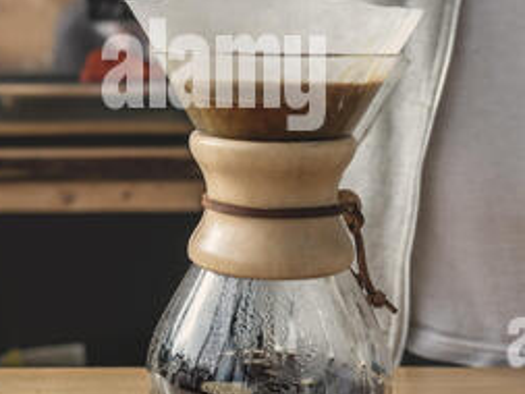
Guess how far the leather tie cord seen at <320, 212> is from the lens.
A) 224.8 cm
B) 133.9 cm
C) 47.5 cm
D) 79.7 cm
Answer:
D
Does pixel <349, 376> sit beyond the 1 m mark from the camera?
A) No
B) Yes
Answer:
A
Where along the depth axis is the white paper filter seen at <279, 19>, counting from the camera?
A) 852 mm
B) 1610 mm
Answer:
A
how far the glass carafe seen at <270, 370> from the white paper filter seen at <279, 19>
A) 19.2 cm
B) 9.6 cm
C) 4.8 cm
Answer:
A
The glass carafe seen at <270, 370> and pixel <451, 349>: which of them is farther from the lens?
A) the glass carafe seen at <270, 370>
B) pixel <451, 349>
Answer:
B
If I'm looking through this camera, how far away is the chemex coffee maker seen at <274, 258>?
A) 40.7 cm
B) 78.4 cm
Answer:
B
